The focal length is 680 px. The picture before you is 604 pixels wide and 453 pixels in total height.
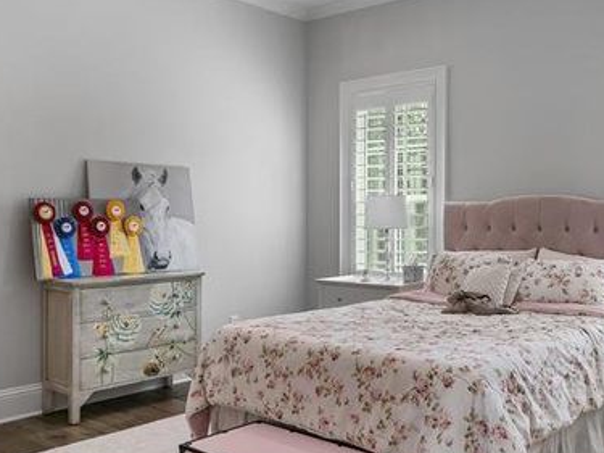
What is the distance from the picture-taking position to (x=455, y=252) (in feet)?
15.4

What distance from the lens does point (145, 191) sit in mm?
5245

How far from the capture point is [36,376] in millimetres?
4821

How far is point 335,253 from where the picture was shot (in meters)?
6.15

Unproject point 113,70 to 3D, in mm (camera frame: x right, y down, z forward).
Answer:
(-1296, -1114, 5157)

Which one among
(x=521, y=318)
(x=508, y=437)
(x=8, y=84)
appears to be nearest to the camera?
(x=508, y=437)

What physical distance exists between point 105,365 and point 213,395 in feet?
4.89

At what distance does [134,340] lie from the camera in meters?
4.82

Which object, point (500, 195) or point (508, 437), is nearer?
point (508, 437)

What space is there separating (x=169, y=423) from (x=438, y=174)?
2.64 meters

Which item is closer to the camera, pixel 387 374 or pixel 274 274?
pixel 387 374

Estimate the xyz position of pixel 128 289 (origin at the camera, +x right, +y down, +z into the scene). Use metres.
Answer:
(-1.12, 0.42, 4.78)

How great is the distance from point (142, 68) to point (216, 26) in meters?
0.80

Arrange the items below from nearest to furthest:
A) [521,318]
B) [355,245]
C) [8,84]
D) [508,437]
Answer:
[508,437] < [521,318] < [8,84] < [355,245]

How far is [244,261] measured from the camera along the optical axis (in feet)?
19.4

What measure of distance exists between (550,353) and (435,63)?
310cm

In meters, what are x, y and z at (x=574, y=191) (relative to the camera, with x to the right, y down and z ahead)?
(1.88, -0.24, 4.41)

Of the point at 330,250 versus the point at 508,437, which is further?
the point at 330,250

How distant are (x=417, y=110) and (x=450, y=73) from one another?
41 centimetres

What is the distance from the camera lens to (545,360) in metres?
2.80

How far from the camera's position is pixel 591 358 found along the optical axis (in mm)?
3100

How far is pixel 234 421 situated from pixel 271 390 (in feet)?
1.55

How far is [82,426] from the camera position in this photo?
449 cm
